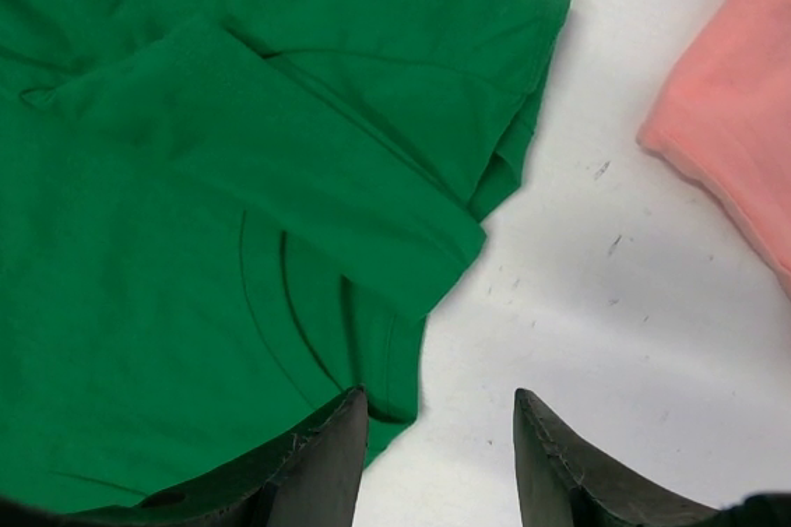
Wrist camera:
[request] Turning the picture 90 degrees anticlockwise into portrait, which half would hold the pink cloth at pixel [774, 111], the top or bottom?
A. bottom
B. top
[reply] B
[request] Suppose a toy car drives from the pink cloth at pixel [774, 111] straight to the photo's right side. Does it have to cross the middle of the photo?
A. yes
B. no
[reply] B
